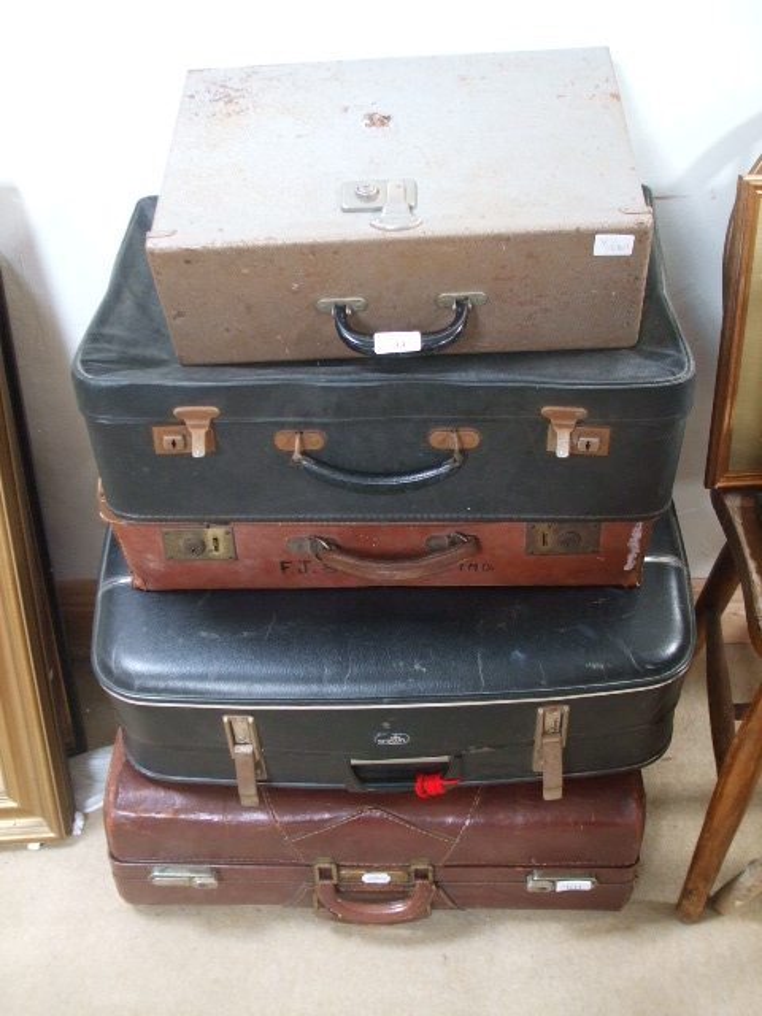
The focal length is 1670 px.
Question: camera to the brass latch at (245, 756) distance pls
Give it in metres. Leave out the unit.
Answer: 1.822

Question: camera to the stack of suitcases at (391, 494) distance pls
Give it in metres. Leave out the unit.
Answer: 1.684

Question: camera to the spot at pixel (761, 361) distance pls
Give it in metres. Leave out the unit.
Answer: 1.830

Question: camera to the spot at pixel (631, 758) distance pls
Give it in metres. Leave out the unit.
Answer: 1.856

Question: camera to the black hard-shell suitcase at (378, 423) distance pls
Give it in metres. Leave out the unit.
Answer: 1.644

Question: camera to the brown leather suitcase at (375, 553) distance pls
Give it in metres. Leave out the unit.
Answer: 1.752

